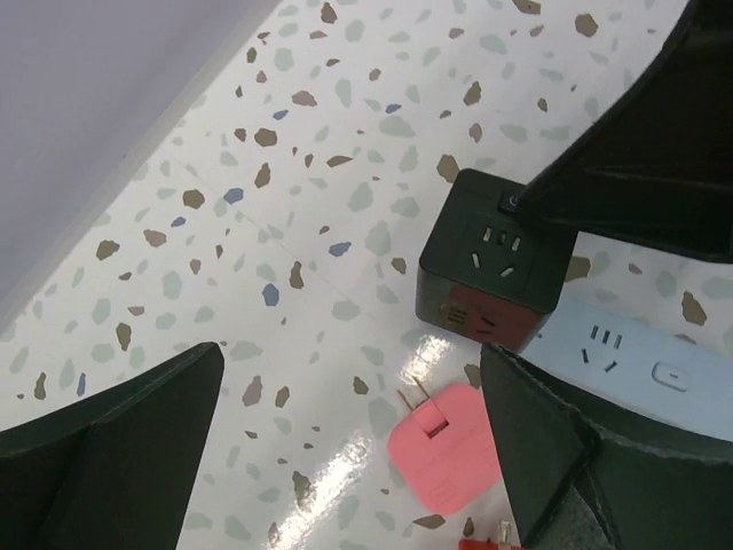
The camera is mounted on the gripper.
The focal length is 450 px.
Lining my fingers up with the black cube socket at (x=493, y=269) takes a sideways move of six centimetres right.
The TCP must translate sideways to align with the pink adapter at (x=441, y=446), by five centimetres right.
Seen from the wrist camera, the light-blue power strip at (x=647, y=371) is offset from the fingertips by fifteen centimetres right.
The approach-axis offset between the TCP and the black cube socket at (x=493, y=269) is five centimetres.
The forward distance from the fingertips along the gripper's pointing direction to the light-blue power strip at (x=647, y=371) is four centimetres.
